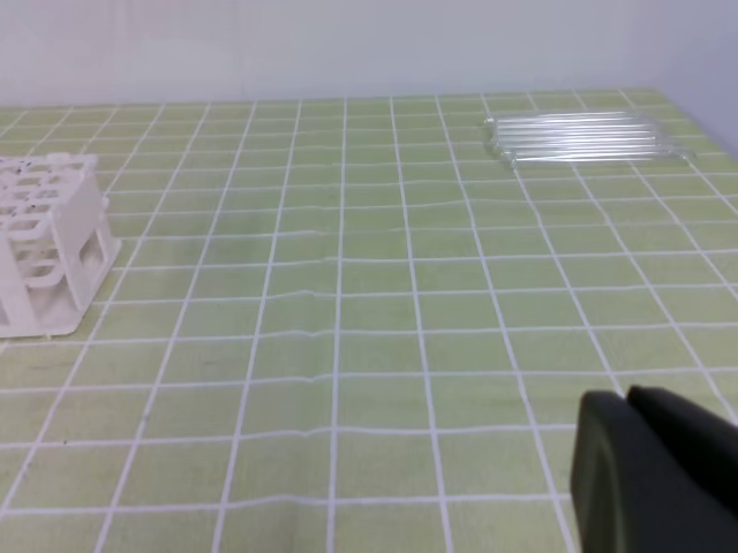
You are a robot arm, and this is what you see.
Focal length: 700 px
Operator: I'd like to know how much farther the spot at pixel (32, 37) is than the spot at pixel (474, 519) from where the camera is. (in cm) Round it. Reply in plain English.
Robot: 42 centimeters more distance.
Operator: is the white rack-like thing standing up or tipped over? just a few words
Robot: standing up
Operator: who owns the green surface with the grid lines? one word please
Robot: unknown
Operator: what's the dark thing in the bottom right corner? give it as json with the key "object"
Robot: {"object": "part of a black gripper"}
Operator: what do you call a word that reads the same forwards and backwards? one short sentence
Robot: it's called a palindrome.
